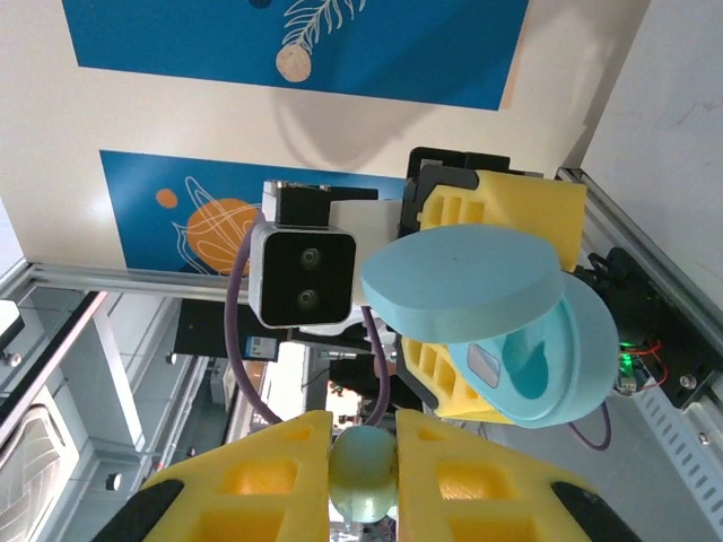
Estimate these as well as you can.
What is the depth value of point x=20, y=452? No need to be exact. 251 cm.
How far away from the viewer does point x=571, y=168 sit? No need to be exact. 71 cm.
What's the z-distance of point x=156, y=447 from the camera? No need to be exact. 460 cm.
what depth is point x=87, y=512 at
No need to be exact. 391 cm.
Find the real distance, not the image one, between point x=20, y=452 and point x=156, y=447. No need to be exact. 225 cm.
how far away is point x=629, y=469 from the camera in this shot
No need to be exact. 51 cm.
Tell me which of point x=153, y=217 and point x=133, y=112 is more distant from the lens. Point x=153, y=217.
